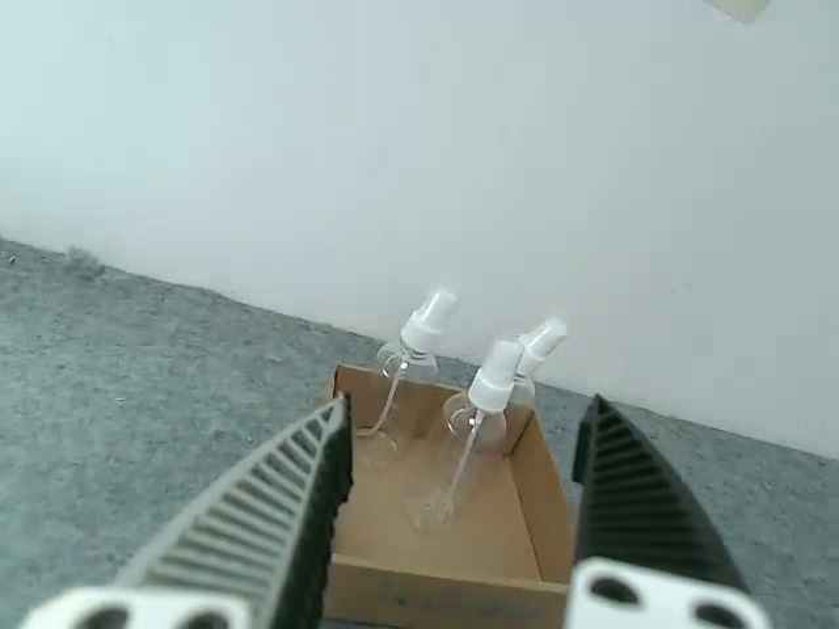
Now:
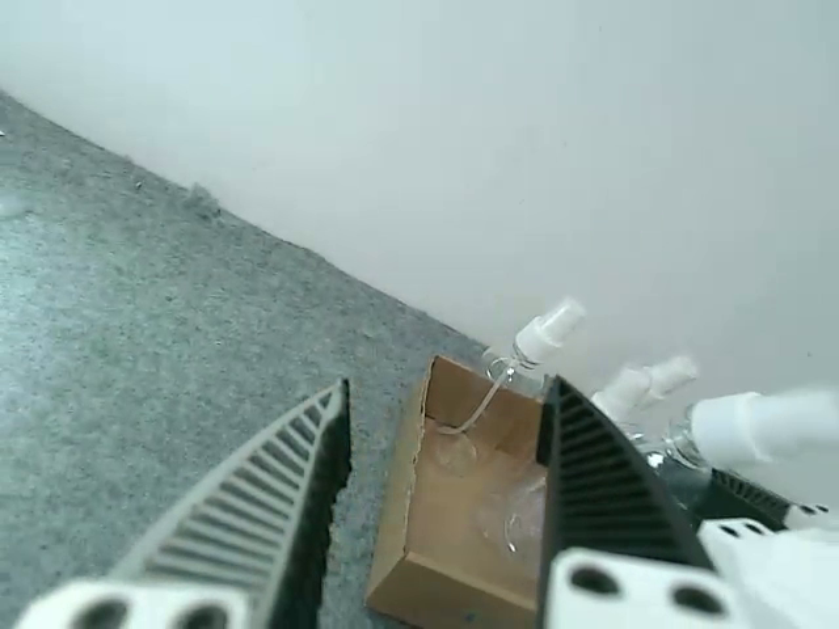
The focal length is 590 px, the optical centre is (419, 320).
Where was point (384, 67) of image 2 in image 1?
[236, 99]
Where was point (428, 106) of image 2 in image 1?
[287, 129]
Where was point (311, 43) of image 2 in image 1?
[159, 89]
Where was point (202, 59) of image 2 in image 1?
[54, 123]
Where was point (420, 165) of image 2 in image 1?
[294, 186]
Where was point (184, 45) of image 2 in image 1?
[33, 112]
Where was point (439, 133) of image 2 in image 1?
[305, 152]
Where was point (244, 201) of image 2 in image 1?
[130, 252]
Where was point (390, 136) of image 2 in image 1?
[258, 164]
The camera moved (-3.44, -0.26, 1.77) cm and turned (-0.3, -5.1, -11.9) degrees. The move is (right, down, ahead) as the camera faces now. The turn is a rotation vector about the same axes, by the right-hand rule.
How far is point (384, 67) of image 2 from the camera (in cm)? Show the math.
In image 1: (236, 99)
Lens distortion: small
With the camera's turn undone = (236, 99) rotated by (0.3, 5.1, 11.9) degrees = (340, 73)
Disparity in x = 340 - 384 = -44 px
Pixels from centre = 340 - 419 = -79 px
Depth = (focal length · move right - pixels from centre · move ahead) / disparity = (590 · (-3.44) - (-79) · 1.77) / (-44) = (-2029.6 - (-139.83)) / (-44) = -1889.77 / (-44) = 42.9 cm
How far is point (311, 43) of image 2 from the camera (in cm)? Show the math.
In image 1: (159, 89)
Lens distortion: small
With the camera's turn undone = (159, 89) rotated by (0.3, 5.1, 11.9) degrees = (270, 51)
Disparity in x = 270 - 311 = -41 px
Pixels from centre = 270 - 419 = -149 px
Depth = (focal length · move right - pixels from centre · move ahead) / disparity = (590 · (-3.44) - (-149) · 1.77) / (-41) = (-2029.6 - (-263.73)) / (-41) = -1765.87 / (-41) = 43.1 cm
